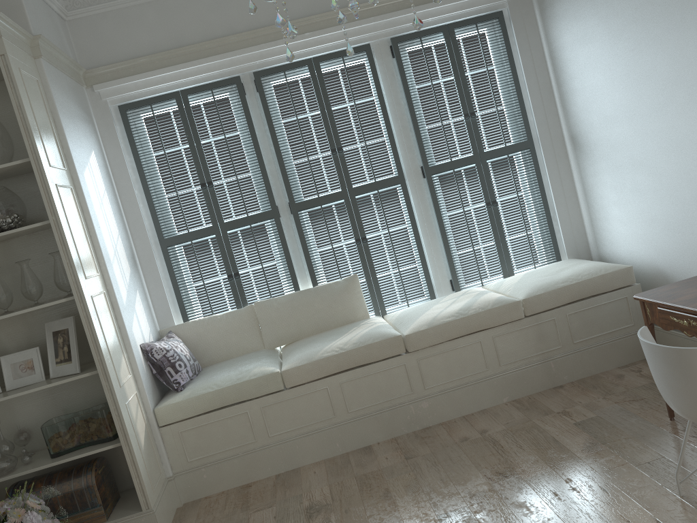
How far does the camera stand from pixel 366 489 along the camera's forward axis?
3.19 meters

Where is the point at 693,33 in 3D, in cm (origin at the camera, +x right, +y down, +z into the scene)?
(172, -114, 300)

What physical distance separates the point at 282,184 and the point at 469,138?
1426mm

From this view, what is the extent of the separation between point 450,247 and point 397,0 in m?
1.83

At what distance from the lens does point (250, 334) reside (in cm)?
425

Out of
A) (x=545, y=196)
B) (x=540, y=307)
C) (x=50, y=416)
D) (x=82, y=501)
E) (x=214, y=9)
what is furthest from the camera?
(x=545, y=196)

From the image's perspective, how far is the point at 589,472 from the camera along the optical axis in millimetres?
2782

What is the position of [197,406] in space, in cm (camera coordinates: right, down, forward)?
(-90, 87, 361)

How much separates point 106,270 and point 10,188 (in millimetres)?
683

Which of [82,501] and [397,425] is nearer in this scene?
[82,501]

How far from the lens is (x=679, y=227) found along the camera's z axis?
3.52 meters

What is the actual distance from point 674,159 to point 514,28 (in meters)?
1.68

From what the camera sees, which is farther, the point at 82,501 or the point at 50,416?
the point at 50,416

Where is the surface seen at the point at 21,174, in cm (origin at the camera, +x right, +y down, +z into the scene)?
(-182, -48, 336)

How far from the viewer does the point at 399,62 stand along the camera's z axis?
14.3ft

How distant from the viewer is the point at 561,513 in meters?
2.53

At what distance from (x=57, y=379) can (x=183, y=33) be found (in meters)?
2.46

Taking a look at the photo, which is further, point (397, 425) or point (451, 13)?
point (451, 13)

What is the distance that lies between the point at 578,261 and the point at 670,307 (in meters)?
1.56

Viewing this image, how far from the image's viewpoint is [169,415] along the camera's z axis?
3.59m

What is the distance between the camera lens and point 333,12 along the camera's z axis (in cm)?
427

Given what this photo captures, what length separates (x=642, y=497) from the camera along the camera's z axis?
2.49 meters

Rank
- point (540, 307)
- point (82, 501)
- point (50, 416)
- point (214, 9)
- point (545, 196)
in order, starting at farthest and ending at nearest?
1. point (545, 196)
2. point (214, 9)
3. point (540, 307)
4. point (50, 416)
5. point (82, 501)
